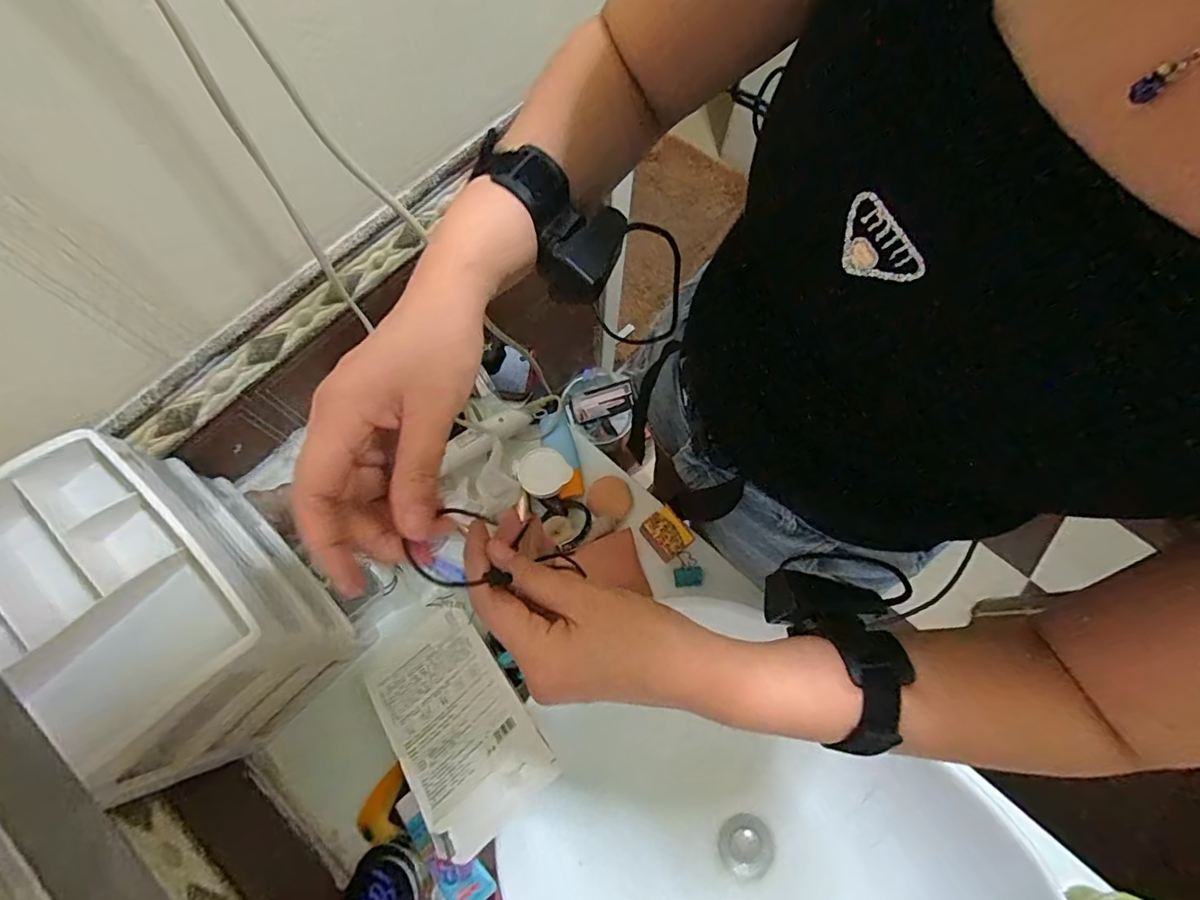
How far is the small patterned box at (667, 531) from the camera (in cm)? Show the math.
Edge pixels: (651, 514), (683, 552)
Physical span ≈ 5.8 cm
Span in the image = √((683 - 651)² + (552 - 514)²) = 50 px
Focal length ≈ 540 px
Depth = focal length · physical span / span in the image = 540 · 5.8 / 50 = 62.6 cm
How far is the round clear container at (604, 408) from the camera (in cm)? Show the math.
Edge pixels: (599, 369), (599, 446)
Physical span ≈ 19.4 cm
Span in the image = 446 - 369 = 77 px
Depth = focal length · physical span / span in the image = 540 · 19.4 / 77 = 136.1 cm
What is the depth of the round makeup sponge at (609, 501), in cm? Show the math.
Edge pixels: (585, 498), (632, 498)
Physical span ≈ 5.7 cm
Span in the image = 632 - 585 = 47 px
Depth = focal length · physical span / span in the image = 540 · 5.7 / 47 = 65.5 cm
